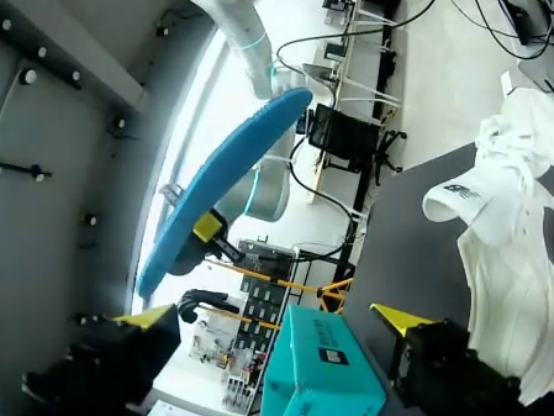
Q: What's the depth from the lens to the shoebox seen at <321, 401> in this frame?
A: About 0.31 metres.
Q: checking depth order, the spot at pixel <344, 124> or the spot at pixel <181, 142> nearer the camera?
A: The spot at pixel <344, 124>.
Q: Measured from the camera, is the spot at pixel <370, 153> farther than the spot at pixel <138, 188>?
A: No.
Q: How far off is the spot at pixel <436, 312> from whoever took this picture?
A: About 0.29 metres.
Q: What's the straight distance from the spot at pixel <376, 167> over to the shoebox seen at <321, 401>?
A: About 2.75 metres.
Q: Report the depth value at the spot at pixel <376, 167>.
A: About 2.74 metres.
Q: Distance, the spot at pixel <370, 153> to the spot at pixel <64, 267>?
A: About 3.70 metres.
